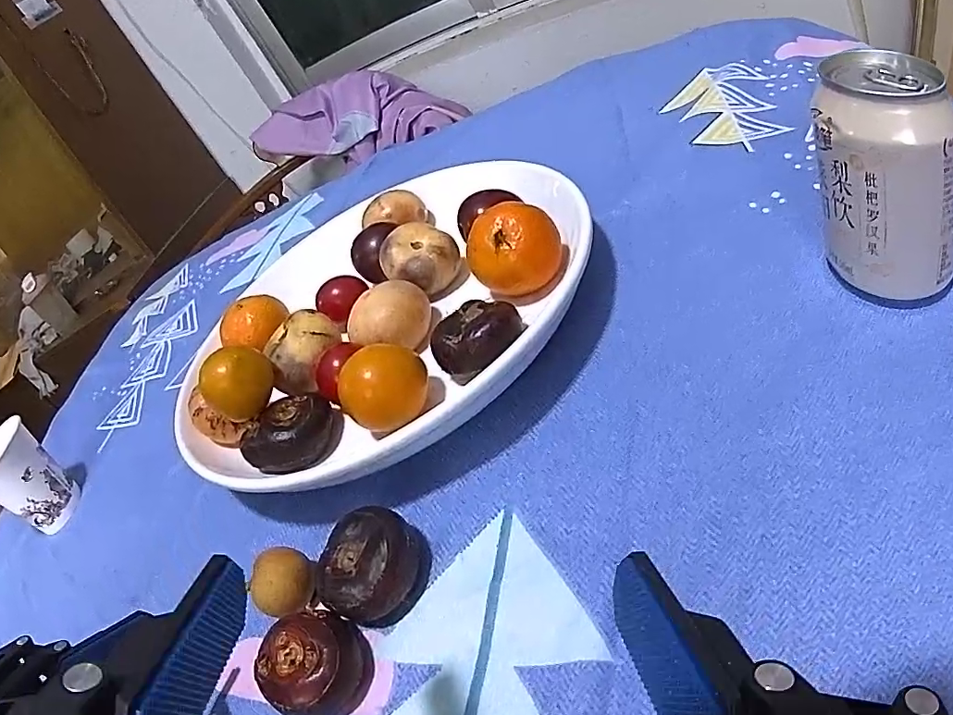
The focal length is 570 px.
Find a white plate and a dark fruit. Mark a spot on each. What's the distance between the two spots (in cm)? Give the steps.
White plate: pixel (323, 254), depth ≈ 39.6 cm
Dark fruit: pixel (369, 559), depth ≈ 19.4 cm
Offset across the image ≈ 17.4 cm
Depth offset = 39.6 - 19.4 = 20.2 cm
Distance = sqrt(offset across the image^2 + depth offset^2) = sqrt(17.4^2 + 20.2^2) = 26.7 cm
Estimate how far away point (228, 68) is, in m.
1.192
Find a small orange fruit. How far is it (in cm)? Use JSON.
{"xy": [513, 250], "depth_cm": 24.7}
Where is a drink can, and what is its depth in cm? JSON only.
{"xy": [909, 254], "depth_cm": 15.1}
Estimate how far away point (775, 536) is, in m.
0.150
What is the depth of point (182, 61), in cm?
116.7
